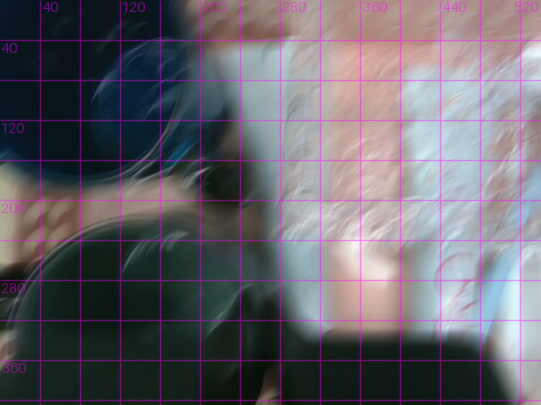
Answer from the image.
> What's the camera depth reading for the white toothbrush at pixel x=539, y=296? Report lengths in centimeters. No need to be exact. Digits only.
19
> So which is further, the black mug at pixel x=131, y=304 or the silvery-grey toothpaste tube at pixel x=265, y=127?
silvery-grey toothpaste tube
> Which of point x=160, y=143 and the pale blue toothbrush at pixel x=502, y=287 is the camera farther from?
pale blue toothbrush at pixel x=502, y=287
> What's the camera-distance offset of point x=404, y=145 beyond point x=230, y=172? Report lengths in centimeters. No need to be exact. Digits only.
7
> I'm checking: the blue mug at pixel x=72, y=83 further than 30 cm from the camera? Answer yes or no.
No.
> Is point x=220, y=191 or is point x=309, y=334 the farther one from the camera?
point x=220, y=191
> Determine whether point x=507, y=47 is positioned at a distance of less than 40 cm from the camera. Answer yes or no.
Yes.
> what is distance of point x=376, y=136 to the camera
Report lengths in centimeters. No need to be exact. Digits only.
20
